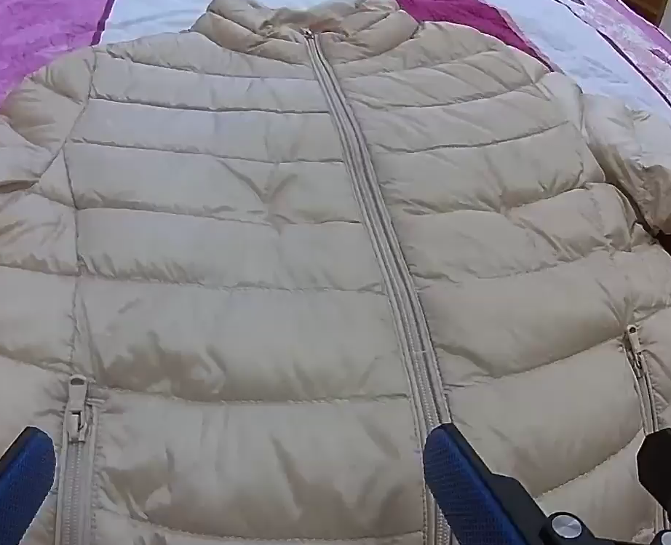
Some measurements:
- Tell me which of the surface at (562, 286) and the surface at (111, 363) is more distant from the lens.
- The surface at (562, 286).
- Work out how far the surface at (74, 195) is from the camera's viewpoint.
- Approximately 20.1 cm.
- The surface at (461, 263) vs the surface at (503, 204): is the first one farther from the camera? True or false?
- False.
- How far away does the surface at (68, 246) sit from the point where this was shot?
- Approximately 17.9 cm.
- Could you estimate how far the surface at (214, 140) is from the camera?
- Approximately 24.0 cm.
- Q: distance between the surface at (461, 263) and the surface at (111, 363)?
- Approximately 15.4 cm.
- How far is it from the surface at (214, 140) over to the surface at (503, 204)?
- Approximately 16.4 cm.
